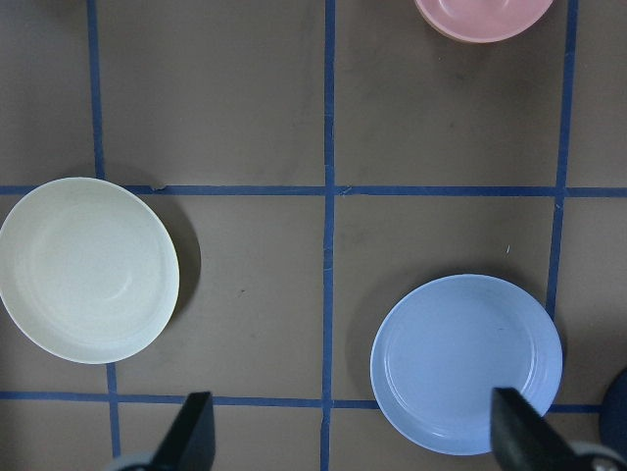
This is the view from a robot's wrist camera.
the pale pink plate located at (464, 20) from fingertips, gripper axes ... Right 13.3 cm, then up 23.5 cm, then forward 31.2 cm.
